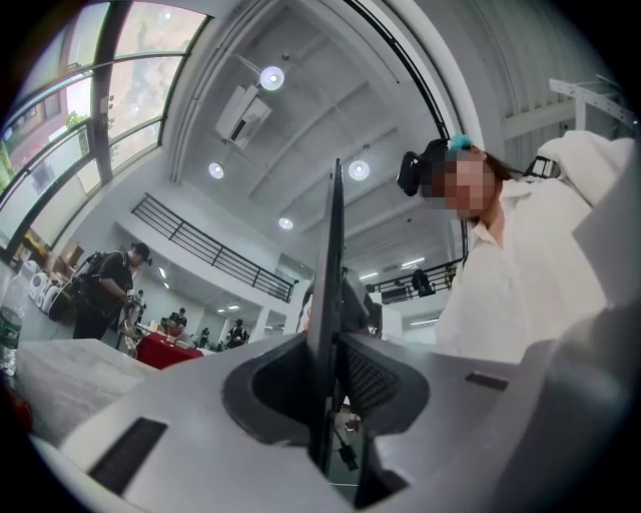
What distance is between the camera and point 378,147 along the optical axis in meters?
4.201

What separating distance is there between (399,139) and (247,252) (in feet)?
22.210

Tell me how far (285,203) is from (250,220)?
5.594ft

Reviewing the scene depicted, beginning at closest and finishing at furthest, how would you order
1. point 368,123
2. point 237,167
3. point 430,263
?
1. point 368,123
2. point 237,167
3. point 430,263

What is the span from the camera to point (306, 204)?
6341mm

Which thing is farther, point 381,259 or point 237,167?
point 381,259

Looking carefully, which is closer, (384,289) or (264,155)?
(264,155)

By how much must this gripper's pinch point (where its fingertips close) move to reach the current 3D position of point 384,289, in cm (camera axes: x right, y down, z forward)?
(272.3, 118.9, 629.3)

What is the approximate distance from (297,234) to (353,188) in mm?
3697

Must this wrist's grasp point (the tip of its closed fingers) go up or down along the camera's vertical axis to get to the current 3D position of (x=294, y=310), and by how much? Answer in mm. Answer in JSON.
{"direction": "down", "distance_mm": 1746}

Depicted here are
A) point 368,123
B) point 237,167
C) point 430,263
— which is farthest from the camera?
point 430,263

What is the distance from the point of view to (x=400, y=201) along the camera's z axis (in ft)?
18.386

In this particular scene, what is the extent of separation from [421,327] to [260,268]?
6651 millimetres

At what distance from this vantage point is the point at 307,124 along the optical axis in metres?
3.833

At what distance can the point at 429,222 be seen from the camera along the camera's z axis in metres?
6.012

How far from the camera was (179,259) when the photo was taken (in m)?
3.499

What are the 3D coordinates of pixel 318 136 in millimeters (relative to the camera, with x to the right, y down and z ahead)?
(-107, -4096, 4196)

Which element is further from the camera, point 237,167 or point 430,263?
point 430,263

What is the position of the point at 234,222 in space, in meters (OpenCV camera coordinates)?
(-3.547, -1.550, 5.599)

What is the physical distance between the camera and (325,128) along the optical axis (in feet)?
13.056

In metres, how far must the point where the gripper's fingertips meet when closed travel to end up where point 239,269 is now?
5.752

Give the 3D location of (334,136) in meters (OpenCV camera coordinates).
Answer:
(0.384, -4.065, 4.157)

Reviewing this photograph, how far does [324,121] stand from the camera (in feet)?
12.468

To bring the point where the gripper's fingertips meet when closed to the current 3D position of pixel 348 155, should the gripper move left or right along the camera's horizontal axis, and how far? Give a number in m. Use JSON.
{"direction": "right", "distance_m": 0.878}

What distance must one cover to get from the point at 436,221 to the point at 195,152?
411.87 inches

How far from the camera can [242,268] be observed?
523.1 cm

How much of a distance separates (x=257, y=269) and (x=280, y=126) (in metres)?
5.146
